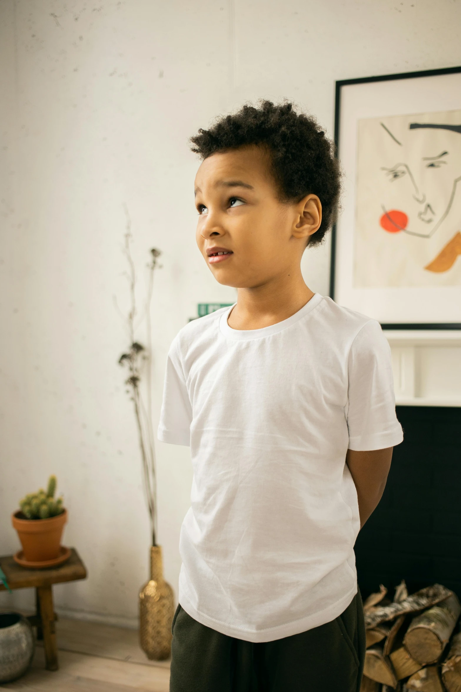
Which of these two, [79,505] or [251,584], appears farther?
[79,505]

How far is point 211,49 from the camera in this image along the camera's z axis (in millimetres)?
1796

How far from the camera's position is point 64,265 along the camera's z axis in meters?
2.04

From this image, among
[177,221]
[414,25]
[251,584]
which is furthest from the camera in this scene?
[177,221]

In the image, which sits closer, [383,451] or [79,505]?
[383,451]

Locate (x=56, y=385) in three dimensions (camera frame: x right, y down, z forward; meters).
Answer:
(-0.70, 0.16, 2.08)

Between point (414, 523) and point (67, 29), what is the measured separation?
2.15 metres

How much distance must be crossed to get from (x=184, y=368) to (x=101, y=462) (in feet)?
4.14

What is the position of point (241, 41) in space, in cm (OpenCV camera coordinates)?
(4, -103, 176)

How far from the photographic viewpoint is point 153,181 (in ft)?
6.24

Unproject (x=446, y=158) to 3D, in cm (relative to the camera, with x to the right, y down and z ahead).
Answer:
(64, -56, 155)

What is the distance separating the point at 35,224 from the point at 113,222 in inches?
13.8

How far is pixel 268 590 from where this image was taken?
0.75 meters

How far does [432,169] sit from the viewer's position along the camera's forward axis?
157cm

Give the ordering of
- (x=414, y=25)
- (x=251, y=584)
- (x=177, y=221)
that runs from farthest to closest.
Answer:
(x=177, y=221)
(x=414, y=25)
(x=251, y=584)

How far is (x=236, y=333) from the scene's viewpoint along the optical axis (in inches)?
33.3

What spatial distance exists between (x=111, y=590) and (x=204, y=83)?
192cm

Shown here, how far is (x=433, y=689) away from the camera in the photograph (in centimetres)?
137

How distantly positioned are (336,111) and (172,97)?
1.97ft

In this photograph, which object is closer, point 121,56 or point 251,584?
point 251,584

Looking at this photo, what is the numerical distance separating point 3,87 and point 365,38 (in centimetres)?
140

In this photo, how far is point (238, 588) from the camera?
76cm

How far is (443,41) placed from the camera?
5.12 ft
